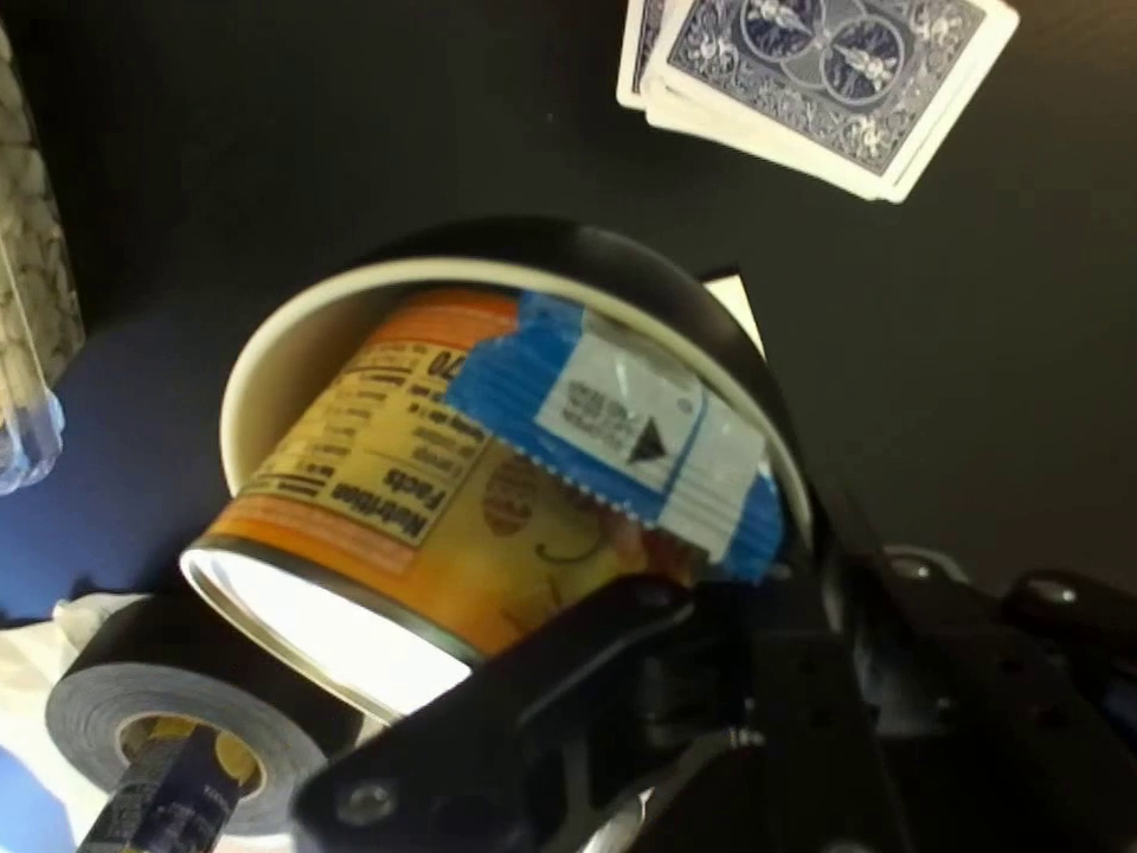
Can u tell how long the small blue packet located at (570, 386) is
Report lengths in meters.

0.054 meters

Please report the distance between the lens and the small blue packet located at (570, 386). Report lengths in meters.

0.130 meters

